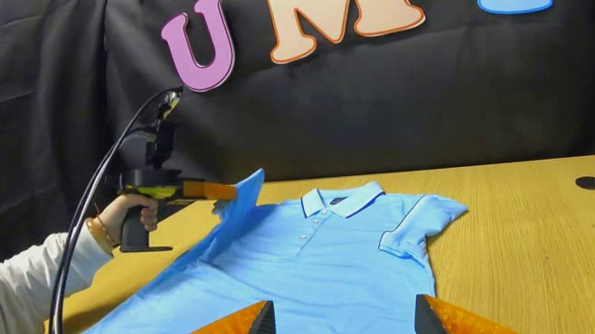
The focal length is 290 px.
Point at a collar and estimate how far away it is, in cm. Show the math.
Pixel: (359, 197)
Opposite edges: (302, 207), (375, 197)
Size in pixels = √((375 - 302)² + (207 - 197)²) = 74 px
Physical size ≈ 14.7 cm
Distance = focal length · physical size / size in pixels = 290 · 14.7 / 74 = 57.6 cm
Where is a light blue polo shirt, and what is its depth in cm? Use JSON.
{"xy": [318, 254], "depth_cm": 39.9}
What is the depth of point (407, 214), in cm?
43.7
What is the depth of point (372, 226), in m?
0.452
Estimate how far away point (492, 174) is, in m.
0.529
